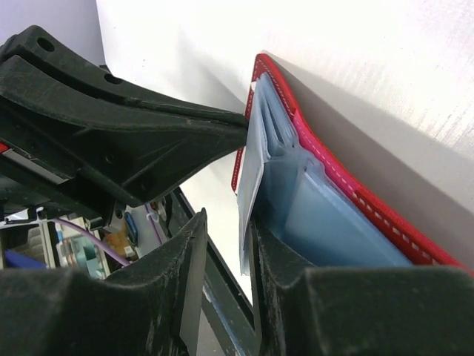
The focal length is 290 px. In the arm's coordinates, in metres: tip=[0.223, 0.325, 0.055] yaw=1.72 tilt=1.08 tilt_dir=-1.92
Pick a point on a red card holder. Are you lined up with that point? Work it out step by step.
Red card holder: pixel (420, 250)
Where the gripper would land if lowered straight down: (289, 197)
Gap right in the image: about 0.083 m
Gap up in the image: about 0.028 m, ignoring height (the point only appears below the landing spot because of the viewpoint)
Image right, in the arm's axes = (cos(yaw), sin(yaw)) = (cos(1.72), sin(1.72)) = (-0.149, 0.989)
Image up, in the arm's axes = (-sin(yaw), cos(yaw)) = (-0.989, -0.149)
Move = gap right * image right + gap up * image up = 0.083 * (-0.149, 0.989) + 0.028 * (-0.989, -0.149) = (-0.040, 0.078) m
New position = tip + move = (0.223, 0.325) + (-0.040, 0.078) = (0.183, 0.403) m
Distance to move = sqrt((-0.040)^2 + 0.078^2) = 0.088 m
Lined up (within 0.02 m)? 0.088 >= 0.02, so no
